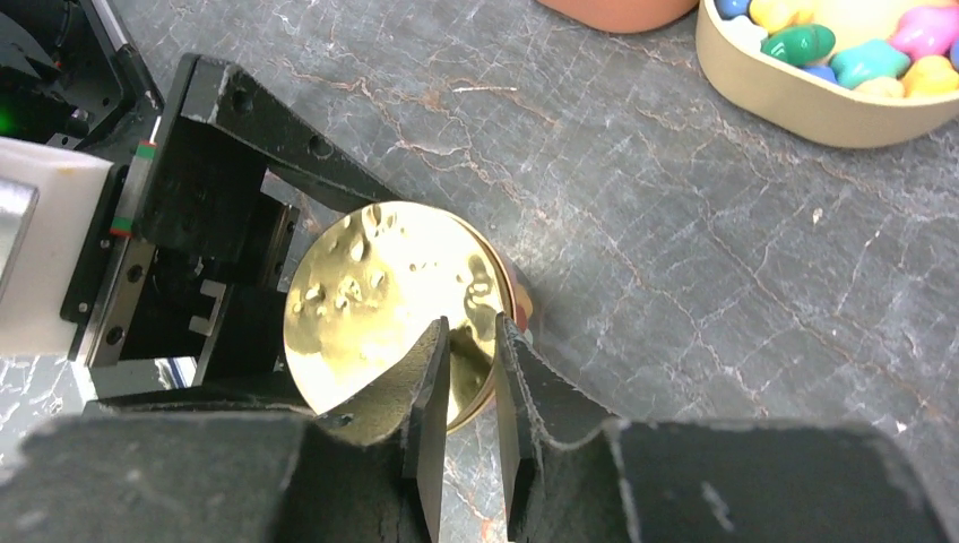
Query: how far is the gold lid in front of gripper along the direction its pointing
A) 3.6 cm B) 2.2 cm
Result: B
